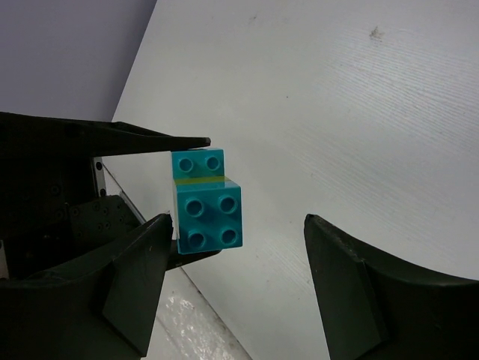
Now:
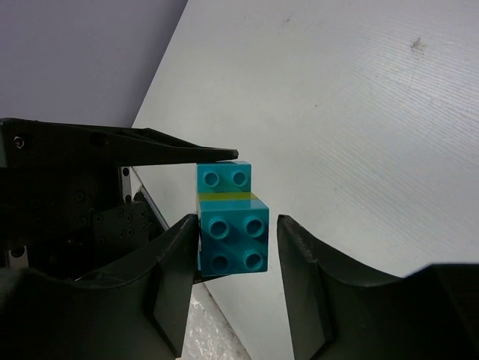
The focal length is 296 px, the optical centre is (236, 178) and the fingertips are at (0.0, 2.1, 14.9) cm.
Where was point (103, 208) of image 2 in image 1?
[79, 201]
